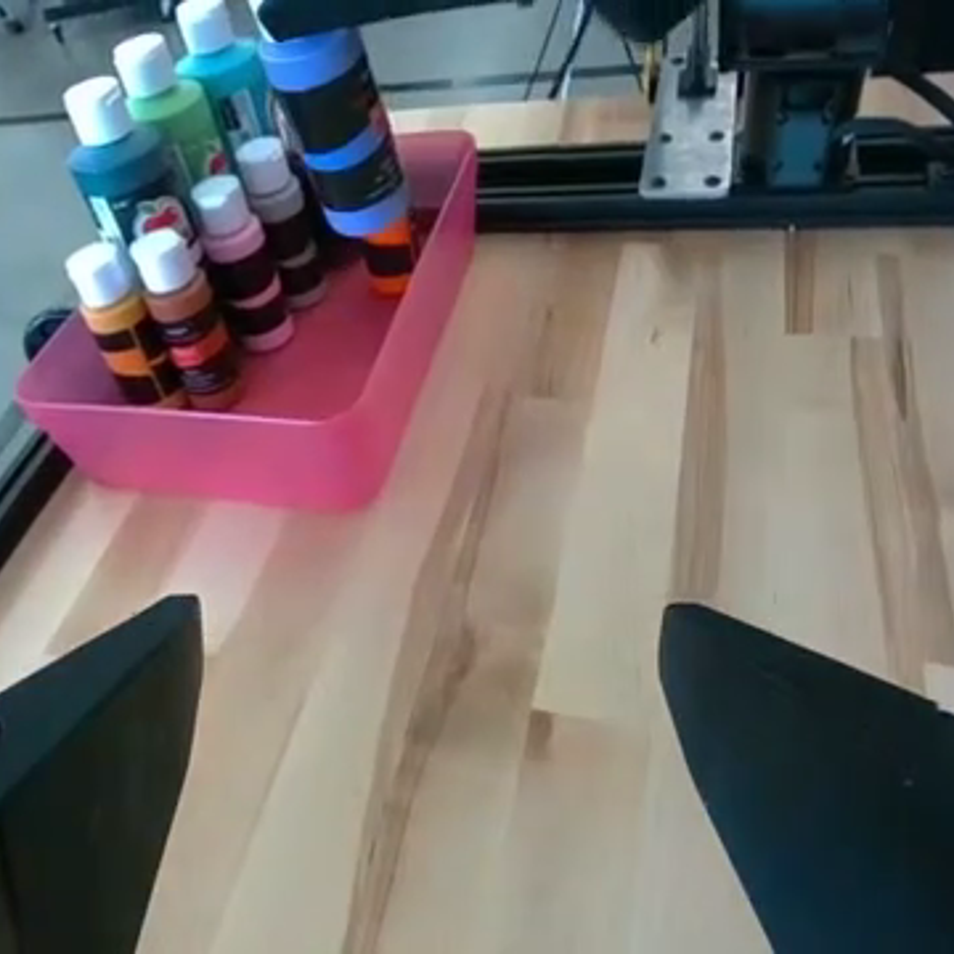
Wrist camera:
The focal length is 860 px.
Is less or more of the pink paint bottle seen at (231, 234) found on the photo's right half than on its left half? less
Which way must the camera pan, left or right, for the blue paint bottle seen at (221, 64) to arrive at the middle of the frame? left
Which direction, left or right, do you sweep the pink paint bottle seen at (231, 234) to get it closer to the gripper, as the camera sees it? right
